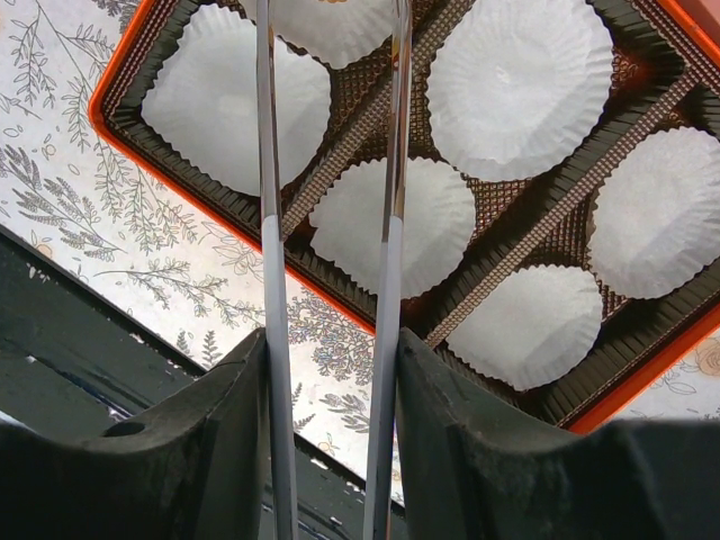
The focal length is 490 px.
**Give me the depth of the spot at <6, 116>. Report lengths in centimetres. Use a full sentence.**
The spot at <6, 116> is at a depth of 27.1 cm.

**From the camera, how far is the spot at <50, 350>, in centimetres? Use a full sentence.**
The spot at <50, 350> lies at roughly 32.6 cm from the camera.

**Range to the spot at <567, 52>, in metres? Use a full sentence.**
The spot at <567, 52> has a depth from the camera of 0.255 m.

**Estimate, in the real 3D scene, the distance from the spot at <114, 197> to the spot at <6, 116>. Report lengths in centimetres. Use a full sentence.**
The direct distance between the spot at <114, 197> and the spot at <6, 116> works out to 7.4 cm.

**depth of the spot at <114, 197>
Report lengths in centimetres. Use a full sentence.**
The spot at <114, 197> lies at roughly 29.0 cm from the camera.

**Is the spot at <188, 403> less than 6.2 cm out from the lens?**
no

